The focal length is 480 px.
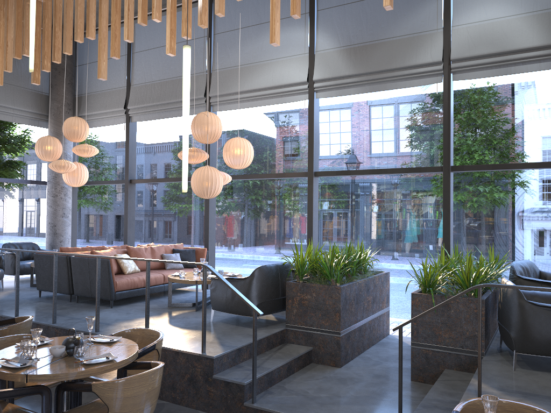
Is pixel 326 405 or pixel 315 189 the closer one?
pixel 326 405

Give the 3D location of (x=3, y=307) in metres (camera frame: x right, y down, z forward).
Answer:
(-3.81, 1.41, 6.69)

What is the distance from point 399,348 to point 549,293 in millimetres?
2107

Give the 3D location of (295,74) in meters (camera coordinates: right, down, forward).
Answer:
(0.32, -2.14, 7.72)

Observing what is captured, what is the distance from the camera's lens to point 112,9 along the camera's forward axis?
591 centimetres

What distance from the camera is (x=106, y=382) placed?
10.4ft

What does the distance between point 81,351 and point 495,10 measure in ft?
20.6

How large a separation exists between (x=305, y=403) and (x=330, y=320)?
4.08ft

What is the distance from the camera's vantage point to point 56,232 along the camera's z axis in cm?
1006

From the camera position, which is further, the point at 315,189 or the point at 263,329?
the point at 315,189

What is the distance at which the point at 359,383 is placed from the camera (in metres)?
4.80

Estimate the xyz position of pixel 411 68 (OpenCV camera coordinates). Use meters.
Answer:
(1.93, -1.97, 6.79)

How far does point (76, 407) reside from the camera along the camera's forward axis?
3491 millimetres

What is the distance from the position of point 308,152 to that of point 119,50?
10.3 ft

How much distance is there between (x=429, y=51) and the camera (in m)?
6.65

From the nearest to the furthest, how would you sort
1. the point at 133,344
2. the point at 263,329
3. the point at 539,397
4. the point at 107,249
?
the point at 539,397, the point at 133,344, the point at 263,329, the point at 107,249

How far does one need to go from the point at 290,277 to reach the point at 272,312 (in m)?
0.52

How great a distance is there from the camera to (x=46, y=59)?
6.61 metres

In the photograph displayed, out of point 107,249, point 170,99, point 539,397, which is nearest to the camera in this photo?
point 539,397

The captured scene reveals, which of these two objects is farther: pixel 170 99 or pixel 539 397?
pixel 170 99

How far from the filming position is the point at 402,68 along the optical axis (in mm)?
6825

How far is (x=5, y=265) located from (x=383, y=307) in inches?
277

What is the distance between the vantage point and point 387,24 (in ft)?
23.0
